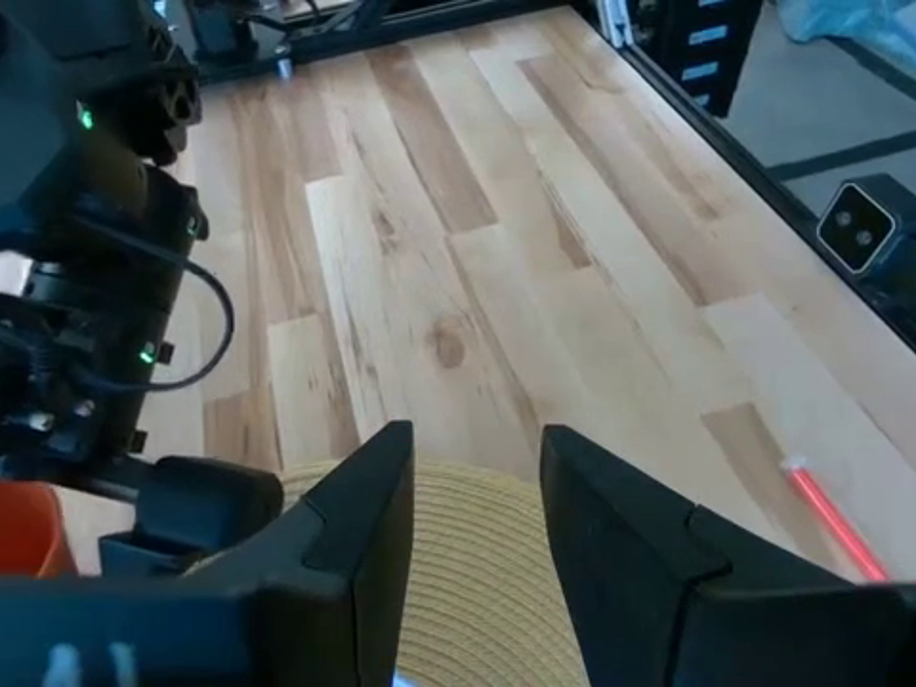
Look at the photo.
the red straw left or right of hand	right
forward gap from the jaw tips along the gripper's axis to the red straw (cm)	15.6
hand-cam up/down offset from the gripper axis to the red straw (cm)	down by 12.8
